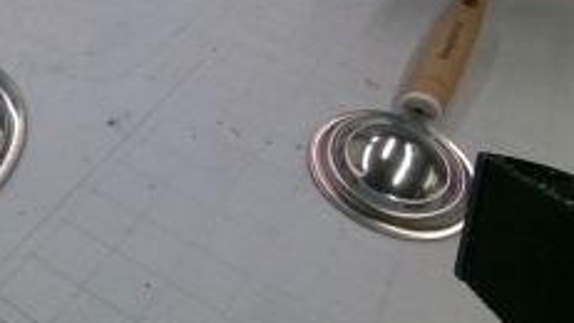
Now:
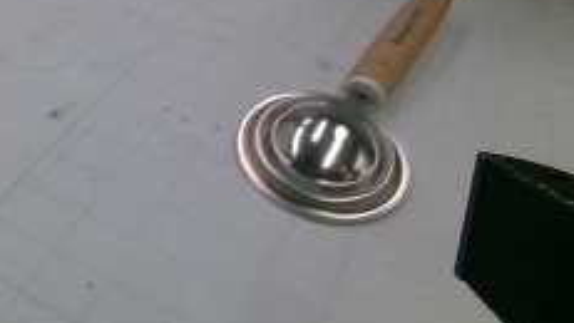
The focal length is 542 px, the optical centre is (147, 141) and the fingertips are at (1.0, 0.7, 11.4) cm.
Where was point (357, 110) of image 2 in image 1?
[421, 127]
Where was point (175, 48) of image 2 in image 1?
[226, 64]
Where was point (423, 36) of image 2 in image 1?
[466, 50]
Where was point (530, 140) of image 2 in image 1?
out of view
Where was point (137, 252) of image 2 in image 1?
[193, 256]
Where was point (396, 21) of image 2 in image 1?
[437, 35]
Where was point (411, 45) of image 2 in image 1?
[458, 60]
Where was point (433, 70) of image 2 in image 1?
[484, 89]
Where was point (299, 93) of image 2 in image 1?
[360, 111]
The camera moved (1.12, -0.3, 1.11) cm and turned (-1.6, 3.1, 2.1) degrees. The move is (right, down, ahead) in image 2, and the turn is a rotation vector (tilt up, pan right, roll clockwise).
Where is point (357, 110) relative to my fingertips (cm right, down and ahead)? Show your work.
In image 1: (421, 127)
Lens distortion: too large to triangulate
Depth by eye ≈ 26.3 cm
Right of the camera = (x − centre x) × depth ÷ focal length = (357 − 147) × 26.3 ÷ 542 = 10.2 cm
Down from the camera = (y − centre y) × depth ÷ focal length = (110 − 141) × 26.3 ÷ 542 = -1.5 cm
From the fingertips = (right, down, depth) − fingertips = (10.2, -1.5, 26.3) − (1.0, 0.7, 11.4) = (9.2, -2.2, 14.9) cm
Would the fingertips close on that exact spot? no
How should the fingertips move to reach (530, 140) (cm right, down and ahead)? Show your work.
In image 1: out of view, so can't triangulate
Depth by eye ≈ 26.2 cm
Right of the camera ≈ 18.8 cm
Down from the camera ≈ -0.1 cm
From the fingertips = (right, down, depth) − fingertips = (18.8, -0.1, 26.2) − (1.0, 0.7, 11.4) = (17.8, -0.8, 14.8) cm
Would the fingertips close on that exact spot? no
